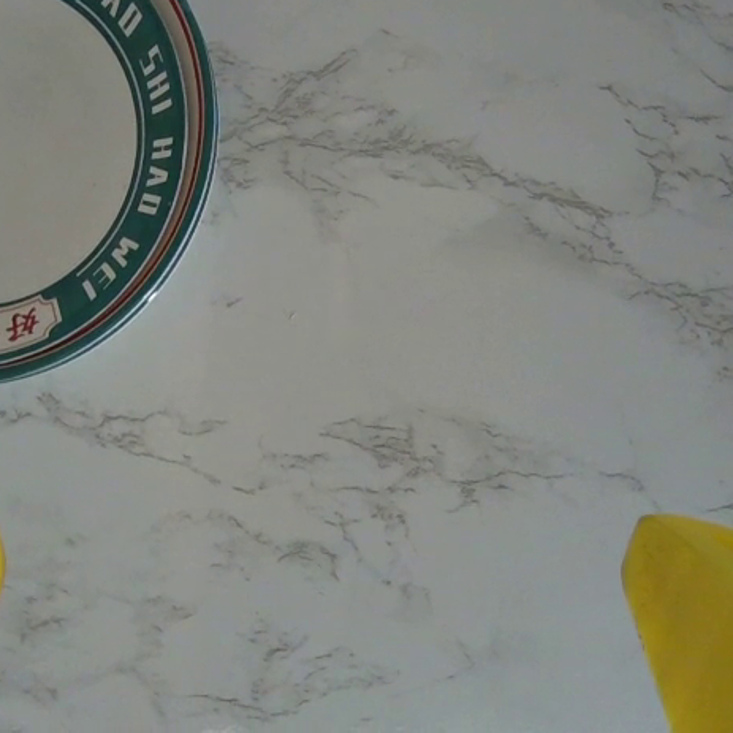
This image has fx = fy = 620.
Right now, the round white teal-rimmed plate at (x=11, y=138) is 22.0 centimetres from the gripper tips.
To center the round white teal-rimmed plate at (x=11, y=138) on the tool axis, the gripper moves 12.1 centimetres left and 2.6 centimetres up.
